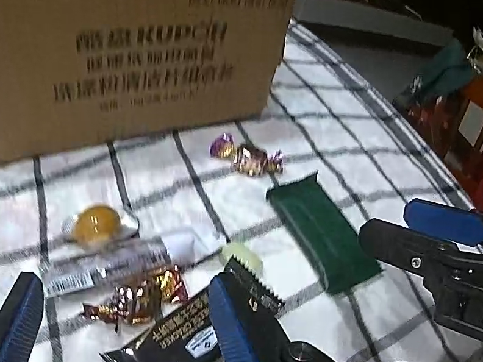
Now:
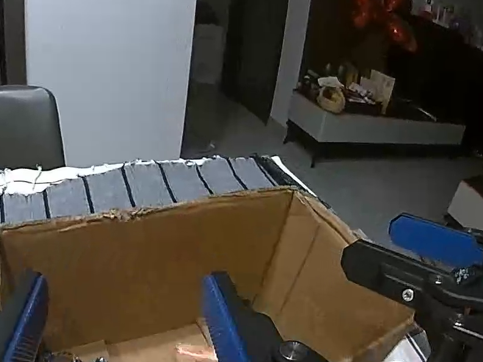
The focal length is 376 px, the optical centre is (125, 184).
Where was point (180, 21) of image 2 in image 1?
out of view
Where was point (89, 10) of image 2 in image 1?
out of view
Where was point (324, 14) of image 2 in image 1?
out of view
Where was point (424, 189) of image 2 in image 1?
[407, 80]
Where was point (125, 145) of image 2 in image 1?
hidden
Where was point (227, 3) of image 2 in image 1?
out of view
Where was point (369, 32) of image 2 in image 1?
out of view
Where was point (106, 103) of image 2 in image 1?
out of view
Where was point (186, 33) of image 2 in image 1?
out of view
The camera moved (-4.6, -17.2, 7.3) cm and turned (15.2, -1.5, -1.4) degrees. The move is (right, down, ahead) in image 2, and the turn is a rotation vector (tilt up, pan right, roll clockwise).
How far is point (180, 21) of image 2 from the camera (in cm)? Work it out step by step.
Same point in image 1: out of view, so can't triangulate
Estimated depth ~ 122.9 cm
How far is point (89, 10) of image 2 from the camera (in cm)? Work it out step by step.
Same point in image 1: out of view, so can't triangulate
Estimated depth ~ 115.3 cm
